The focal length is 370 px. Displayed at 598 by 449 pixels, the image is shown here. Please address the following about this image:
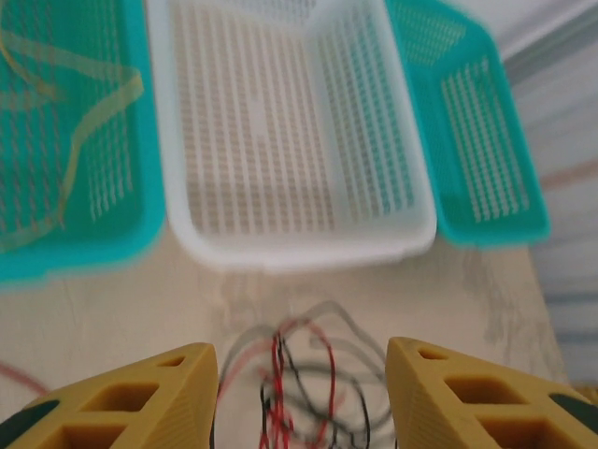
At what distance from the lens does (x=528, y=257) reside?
67.3 cm

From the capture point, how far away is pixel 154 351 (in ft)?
0.958

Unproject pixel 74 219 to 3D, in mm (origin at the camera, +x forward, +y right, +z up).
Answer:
(277, -169, 2)

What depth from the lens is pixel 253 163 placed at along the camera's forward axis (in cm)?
38.4

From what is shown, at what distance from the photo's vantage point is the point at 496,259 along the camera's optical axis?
609mm

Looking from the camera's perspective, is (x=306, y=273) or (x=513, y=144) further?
(x=513, y=144)

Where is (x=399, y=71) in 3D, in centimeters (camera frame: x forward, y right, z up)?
(40.0, 11.5, 16.6)

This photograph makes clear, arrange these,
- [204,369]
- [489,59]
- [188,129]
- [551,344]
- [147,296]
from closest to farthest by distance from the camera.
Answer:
[204,369] → [147,296] → [188,129] → [489,59] → [551,344]

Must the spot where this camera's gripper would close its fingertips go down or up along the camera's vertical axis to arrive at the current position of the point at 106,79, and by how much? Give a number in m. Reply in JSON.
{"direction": "up", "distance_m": 0.136}

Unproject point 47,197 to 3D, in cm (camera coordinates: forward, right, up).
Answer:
(27.3, -18.8, 1.8)

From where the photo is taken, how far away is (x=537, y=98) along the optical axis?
0.722 meters

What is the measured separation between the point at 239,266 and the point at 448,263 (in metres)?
0.397

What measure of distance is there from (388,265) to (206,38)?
1.113ft

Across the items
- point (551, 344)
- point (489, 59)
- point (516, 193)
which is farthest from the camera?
point (551, 344)

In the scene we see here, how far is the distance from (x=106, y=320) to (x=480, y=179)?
0.552 m

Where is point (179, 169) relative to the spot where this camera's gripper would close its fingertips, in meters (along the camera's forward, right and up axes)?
(0.137, -0.074, 0.067)

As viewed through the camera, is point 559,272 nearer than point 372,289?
No

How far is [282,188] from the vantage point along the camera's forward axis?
395 millimetres

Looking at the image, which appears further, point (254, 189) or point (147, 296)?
point (254, 189)

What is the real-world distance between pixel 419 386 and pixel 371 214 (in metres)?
0.349

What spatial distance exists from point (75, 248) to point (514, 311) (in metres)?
0.644

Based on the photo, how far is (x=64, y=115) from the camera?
294mm

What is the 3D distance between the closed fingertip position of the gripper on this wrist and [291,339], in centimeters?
28.1

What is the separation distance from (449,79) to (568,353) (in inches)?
22.24

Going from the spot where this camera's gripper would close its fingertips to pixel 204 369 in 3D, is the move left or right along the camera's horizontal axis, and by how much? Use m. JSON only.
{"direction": "left", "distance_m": 0.022}

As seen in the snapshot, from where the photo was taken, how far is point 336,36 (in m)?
0.450

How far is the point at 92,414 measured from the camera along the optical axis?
61 millimetres
